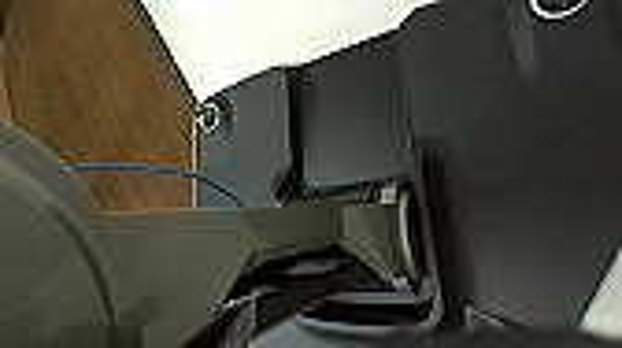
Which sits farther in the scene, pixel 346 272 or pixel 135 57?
pixel 135 57

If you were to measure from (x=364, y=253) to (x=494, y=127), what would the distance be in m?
0.221

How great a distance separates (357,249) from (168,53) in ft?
3.267

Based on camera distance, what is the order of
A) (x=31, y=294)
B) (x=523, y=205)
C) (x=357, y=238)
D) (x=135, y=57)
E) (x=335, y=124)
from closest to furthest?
(x=31, y=294)
(x=357, y=238)
(x=523, y=205)
(x=335, y=124)
(x=135, y=57)

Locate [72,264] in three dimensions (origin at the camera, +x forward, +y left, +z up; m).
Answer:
(0.115, 0.082, -0.032)

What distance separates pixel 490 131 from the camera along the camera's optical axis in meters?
0.395

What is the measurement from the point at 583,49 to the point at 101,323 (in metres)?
0.491

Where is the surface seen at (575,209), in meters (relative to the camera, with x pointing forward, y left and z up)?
(0.364, -0.291, -0.039)

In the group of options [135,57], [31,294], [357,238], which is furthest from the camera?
[135,57]

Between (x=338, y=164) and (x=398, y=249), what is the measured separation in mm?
198

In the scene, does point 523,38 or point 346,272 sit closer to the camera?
point 346,272

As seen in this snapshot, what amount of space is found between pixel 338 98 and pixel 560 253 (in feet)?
1.190

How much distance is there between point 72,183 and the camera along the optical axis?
0.124m

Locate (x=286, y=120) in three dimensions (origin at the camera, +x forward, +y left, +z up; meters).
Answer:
(0.552, 0.038, 0.088)

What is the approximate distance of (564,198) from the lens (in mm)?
368

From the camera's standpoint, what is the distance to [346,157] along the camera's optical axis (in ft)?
1.717

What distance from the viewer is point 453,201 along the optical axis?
39.1 centimetres

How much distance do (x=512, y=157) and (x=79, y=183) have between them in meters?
0.413

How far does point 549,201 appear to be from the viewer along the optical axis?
1.218ft

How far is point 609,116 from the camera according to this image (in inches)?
14.06

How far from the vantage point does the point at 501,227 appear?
0.376 m

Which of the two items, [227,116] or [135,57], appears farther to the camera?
[135,57]

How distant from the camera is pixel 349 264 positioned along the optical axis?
33.3cm
